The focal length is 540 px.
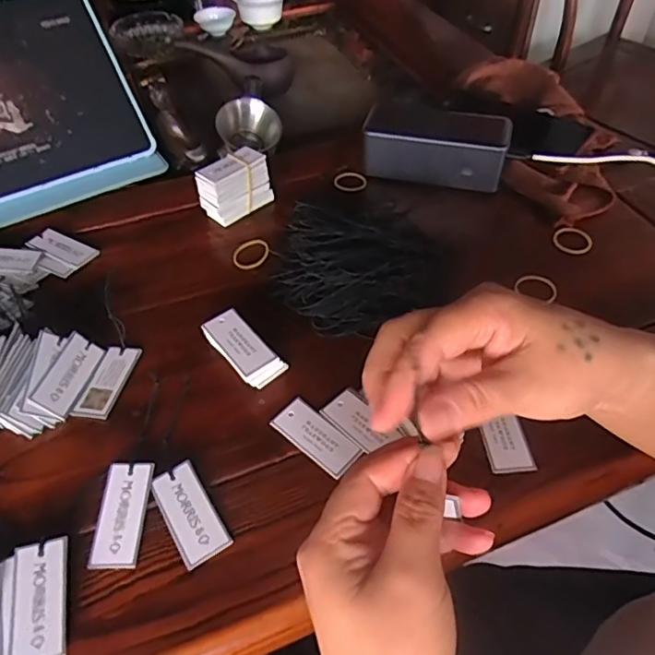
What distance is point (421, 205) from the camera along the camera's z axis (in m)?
0.502

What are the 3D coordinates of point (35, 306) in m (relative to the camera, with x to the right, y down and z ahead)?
(-0.234, -0.017, 0.429)

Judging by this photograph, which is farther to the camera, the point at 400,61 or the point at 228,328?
the point at 400,61

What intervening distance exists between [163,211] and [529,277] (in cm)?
33.2

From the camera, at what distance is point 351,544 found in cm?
21.5

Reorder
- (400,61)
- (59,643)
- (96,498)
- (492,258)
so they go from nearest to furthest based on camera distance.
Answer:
(59,643) < (96,498) < (492,258) < (400,61)

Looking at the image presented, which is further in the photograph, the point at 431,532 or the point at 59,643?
the point at 59,643

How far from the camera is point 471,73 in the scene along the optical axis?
2.226ft

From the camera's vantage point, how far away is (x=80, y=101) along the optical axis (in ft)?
1.805

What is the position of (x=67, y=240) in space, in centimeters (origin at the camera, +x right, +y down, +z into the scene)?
(-23.0, -7.7, 47.4)

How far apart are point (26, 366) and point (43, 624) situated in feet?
0.530

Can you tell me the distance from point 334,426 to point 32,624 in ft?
0.624

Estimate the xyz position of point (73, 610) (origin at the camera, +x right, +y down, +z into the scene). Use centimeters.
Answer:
(-13.2, 14.7, 27.8)

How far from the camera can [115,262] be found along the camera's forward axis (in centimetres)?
46.0

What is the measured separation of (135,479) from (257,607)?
104mm

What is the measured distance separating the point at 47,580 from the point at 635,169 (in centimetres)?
57.9

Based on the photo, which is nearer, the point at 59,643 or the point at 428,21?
the point at 59,643

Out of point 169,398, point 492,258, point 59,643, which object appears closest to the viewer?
point 59,643

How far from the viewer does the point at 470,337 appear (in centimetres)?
24.0

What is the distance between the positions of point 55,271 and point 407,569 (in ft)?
1.261

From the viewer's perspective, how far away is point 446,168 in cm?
49.9

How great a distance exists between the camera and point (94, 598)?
0.924 ft

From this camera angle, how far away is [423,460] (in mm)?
231
